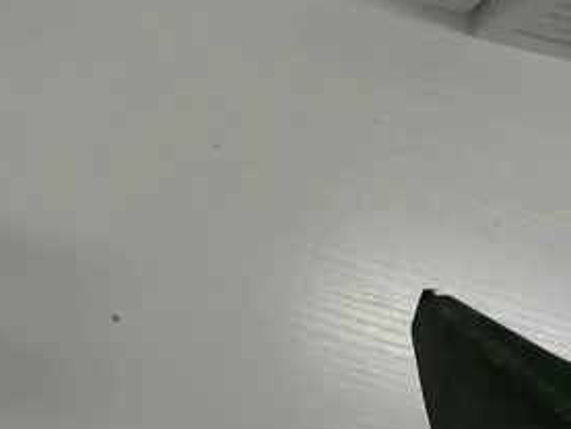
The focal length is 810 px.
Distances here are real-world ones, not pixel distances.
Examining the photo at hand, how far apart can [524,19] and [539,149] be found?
0.066m

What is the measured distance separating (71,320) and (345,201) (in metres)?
0.136

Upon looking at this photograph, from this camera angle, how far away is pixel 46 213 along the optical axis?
0.354 meters

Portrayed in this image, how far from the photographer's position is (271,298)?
36.8 cm

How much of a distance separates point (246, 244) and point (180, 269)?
3.2 cm

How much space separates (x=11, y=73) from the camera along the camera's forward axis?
1.169ft

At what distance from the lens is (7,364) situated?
1.136ft

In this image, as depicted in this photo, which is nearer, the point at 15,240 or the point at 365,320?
the point at 15,240

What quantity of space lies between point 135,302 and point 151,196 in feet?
0.157

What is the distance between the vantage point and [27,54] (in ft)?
1.175

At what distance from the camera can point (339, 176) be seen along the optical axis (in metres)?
0.378

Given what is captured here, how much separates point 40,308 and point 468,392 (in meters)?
0.267

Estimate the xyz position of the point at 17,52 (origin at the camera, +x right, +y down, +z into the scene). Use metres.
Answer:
(-0.122, -0.074, 0.357)

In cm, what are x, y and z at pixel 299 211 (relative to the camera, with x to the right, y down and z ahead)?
(0.6, -0.1, 37.3)

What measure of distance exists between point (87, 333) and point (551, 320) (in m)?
0.215

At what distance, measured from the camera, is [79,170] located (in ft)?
1.175

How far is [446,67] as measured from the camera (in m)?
0.390

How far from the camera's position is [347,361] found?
0.372m

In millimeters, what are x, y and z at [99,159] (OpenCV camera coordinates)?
(-84, -25, 360)
